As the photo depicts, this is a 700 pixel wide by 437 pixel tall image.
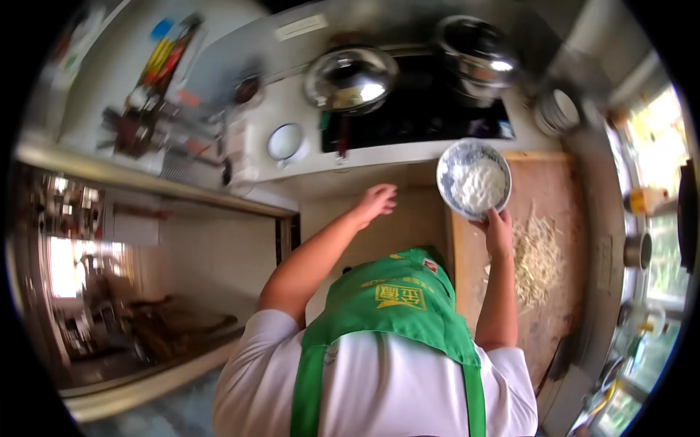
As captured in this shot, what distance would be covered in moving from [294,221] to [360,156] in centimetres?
106.2

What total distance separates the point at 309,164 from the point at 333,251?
442 millimetres

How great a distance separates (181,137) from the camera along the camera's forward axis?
0.513 m

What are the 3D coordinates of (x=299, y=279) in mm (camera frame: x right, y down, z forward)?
(-97, 112, 382)

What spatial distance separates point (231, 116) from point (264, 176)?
0.414 meters

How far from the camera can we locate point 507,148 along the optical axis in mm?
652

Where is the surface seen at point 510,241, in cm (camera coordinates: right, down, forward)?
(33.8, 5.4, 39.8)

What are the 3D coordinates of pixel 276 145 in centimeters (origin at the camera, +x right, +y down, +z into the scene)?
(-29.6, -27.4, 80.2)

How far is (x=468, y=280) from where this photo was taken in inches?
25.20

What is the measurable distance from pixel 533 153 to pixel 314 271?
0.852 metres

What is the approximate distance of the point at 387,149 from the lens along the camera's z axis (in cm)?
71.5

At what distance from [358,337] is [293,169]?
68.1 cm

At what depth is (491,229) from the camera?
423 mm

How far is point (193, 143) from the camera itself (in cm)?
55.3

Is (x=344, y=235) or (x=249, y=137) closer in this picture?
(x=344, y=235)

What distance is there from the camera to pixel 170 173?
0.808 meters

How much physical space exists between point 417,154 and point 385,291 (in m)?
0.509

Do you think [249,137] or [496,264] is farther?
[249,137]

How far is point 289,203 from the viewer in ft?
5.715

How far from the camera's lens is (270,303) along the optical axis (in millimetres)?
354
